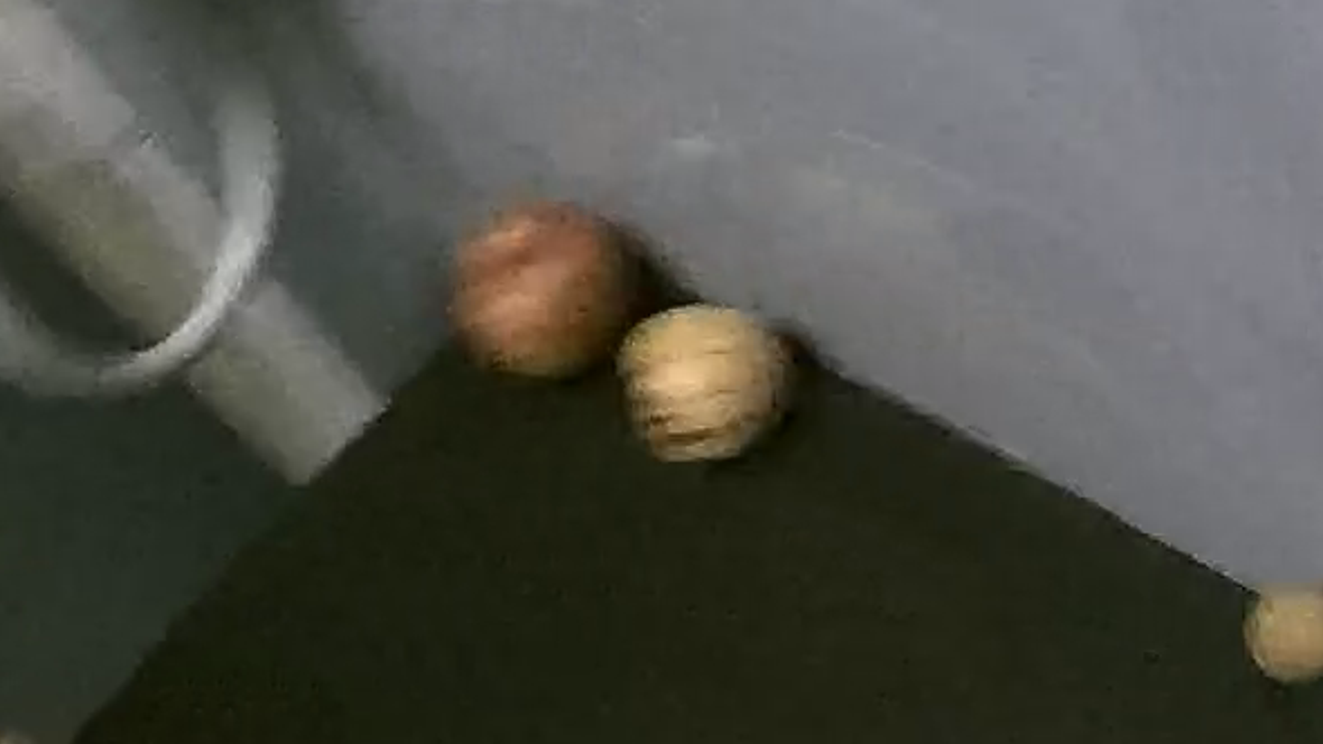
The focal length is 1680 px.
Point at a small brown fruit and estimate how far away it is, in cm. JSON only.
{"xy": [541, 294], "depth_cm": 59.6}
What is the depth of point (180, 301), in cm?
85.6
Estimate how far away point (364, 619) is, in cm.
59.6
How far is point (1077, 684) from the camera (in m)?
0.477
